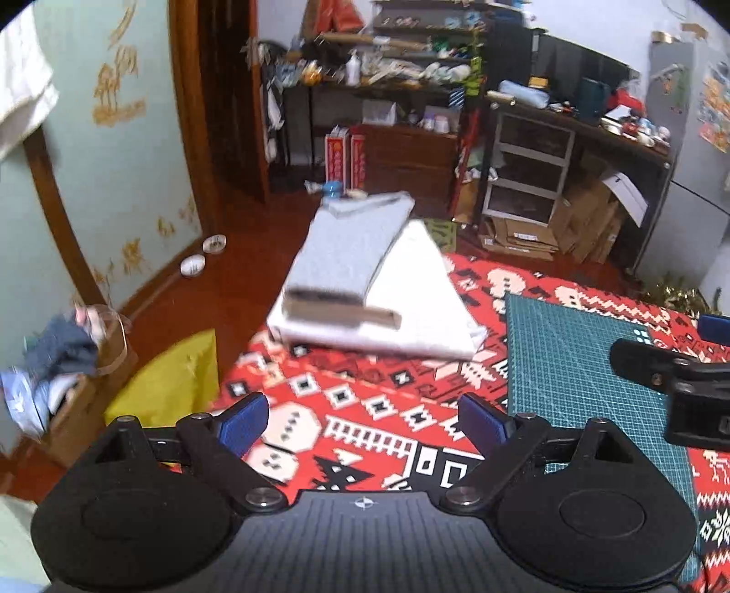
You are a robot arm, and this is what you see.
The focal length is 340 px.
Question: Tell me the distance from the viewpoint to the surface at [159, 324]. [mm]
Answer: It's about 1170 millimetres away.

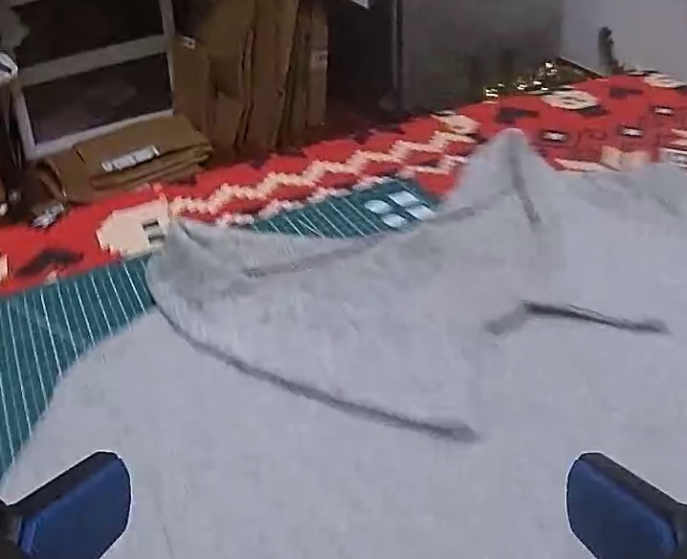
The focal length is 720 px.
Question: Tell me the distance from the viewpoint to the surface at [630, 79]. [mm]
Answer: It's about 628 millimetres away.

